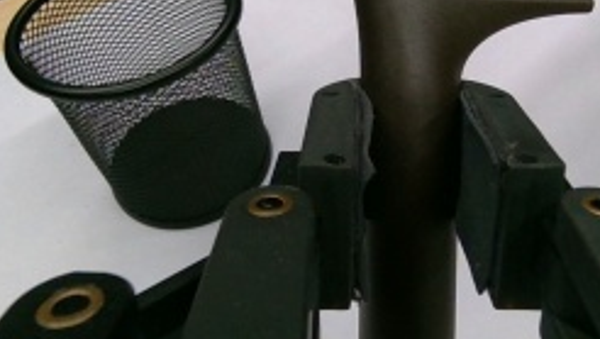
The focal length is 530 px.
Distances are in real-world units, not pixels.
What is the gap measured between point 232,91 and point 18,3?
29.9 centimetres

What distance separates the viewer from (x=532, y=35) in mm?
319

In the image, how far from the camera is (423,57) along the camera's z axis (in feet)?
0.275

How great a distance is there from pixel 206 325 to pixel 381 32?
5.3 cm

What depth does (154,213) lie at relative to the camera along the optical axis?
0.265 meters

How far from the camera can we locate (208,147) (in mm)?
235

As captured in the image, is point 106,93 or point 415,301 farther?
point 106,93

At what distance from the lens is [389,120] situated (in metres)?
0.087

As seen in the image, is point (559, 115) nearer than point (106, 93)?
No

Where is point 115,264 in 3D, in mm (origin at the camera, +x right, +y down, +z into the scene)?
(-84, 43, 264)

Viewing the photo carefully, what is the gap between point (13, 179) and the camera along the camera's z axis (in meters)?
0.303

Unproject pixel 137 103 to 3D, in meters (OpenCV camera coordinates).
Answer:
(-0.057, -0.024, 0.199)

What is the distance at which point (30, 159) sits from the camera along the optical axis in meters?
0.310

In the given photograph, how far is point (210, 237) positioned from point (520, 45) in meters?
0.218

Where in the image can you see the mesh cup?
(145,79)

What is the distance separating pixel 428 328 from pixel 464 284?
0.501 feet

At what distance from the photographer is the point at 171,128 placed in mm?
216

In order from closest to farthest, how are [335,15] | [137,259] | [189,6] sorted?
[189,6], [137,259], [335,15]
